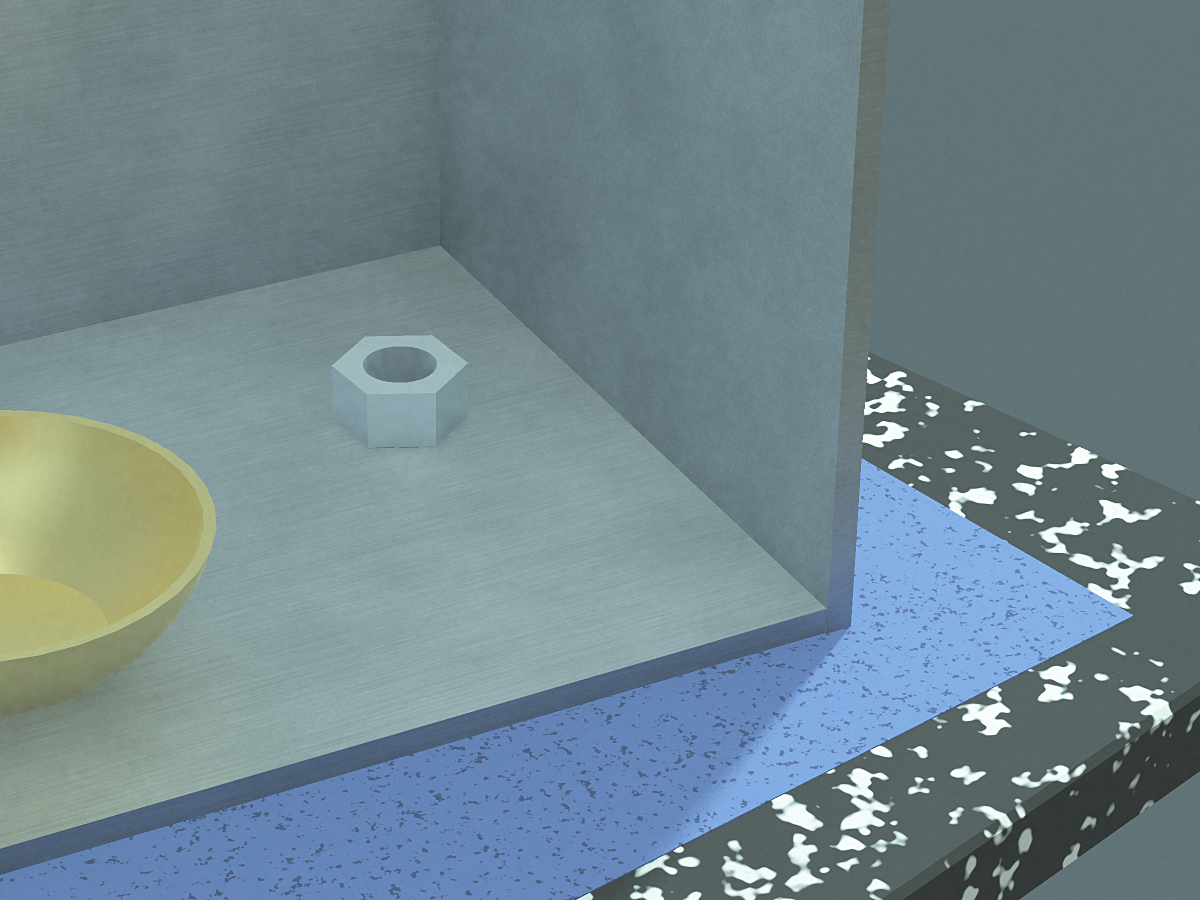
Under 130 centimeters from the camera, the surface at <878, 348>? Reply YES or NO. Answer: NO
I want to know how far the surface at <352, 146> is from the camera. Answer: Roughly 105.2 centimeters from the viewpoint.
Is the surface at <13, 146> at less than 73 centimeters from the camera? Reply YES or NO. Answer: NO
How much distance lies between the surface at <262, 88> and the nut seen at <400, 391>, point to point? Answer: roughly 11.1 centimeters
